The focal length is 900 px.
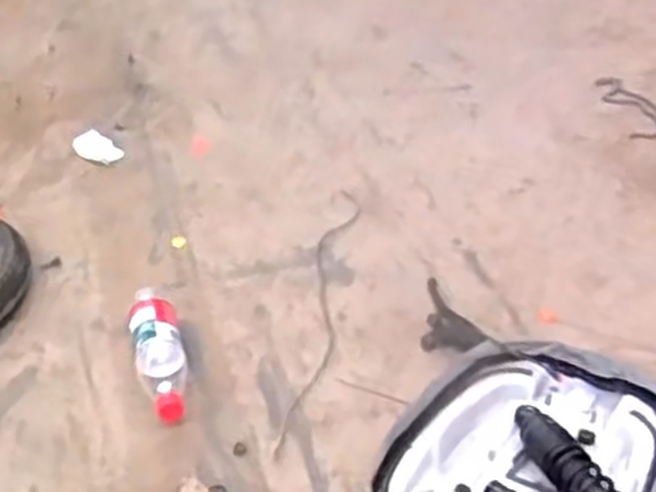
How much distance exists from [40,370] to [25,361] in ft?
0.10

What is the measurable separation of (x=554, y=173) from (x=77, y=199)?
782mm

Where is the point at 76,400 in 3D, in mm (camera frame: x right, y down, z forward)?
(-313, 191, 1106)

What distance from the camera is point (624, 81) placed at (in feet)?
5.69

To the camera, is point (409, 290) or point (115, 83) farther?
point (115, 83)

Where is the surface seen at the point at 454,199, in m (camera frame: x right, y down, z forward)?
(0.198, -0.074, 1.434)

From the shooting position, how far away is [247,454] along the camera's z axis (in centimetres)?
103.1

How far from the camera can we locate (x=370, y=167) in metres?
1.52

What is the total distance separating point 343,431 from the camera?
3.452 feet

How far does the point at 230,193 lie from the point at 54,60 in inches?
27.37

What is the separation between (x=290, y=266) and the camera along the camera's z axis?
4.331ft

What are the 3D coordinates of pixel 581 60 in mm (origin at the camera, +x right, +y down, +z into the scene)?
(503, -369, 1827)

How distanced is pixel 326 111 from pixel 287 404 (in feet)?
2.49

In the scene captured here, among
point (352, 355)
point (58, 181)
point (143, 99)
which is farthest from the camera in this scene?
point (143, 99)

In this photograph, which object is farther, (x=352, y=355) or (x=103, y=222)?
(x=103, y=222)

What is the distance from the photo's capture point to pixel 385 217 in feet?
4.63

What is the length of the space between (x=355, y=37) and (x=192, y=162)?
0.54m

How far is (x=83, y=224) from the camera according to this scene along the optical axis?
1.42 meters

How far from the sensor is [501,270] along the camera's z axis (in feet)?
4.21

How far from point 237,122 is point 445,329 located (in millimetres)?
717

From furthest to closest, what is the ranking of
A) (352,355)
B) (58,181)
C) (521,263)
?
(58,181)
(521,263)
(352,355)

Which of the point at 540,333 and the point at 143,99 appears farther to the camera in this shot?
the point at 143,99

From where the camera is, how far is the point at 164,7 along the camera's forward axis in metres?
2.17
